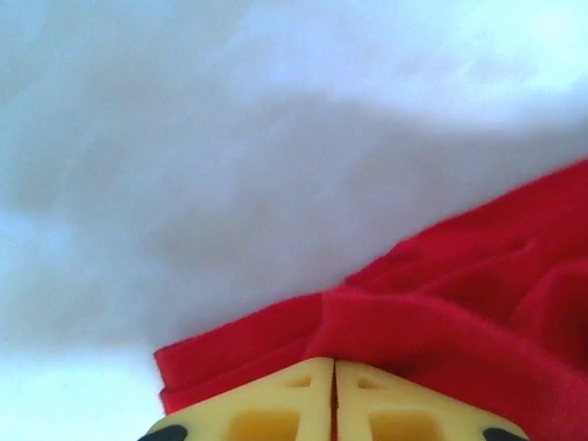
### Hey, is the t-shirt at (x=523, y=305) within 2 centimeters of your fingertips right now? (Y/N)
N.

